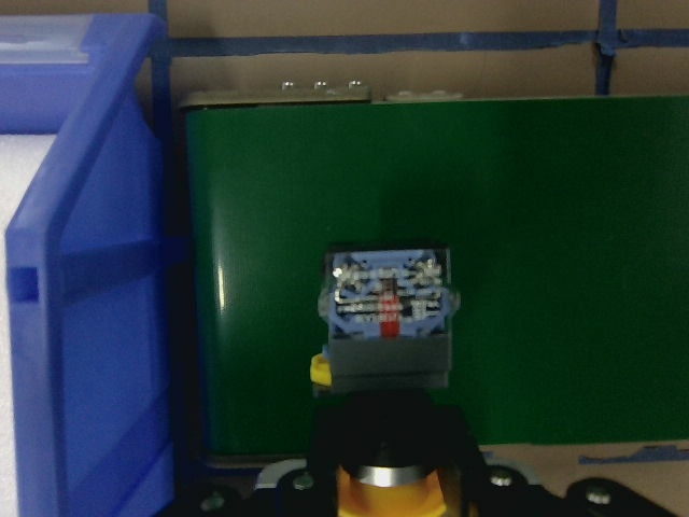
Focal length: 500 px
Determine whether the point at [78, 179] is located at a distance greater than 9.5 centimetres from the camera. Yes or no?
Yes.

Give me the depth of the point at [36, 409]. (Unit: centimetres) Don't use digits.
Fifteen centimetres.

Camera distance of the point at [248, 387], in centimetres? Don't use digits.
Twenty-one centimetres.

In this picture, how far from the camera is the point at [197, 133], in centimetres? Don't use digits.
Twenty centimetres.

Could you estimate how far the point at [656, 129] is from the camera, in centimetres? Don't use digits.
Twenty-one centimetres.

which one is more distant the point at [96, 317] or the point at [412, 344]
The point at [96, 317].

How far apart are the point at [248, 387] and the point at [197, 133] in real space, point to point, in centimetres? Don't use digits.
Eleven centimetres.

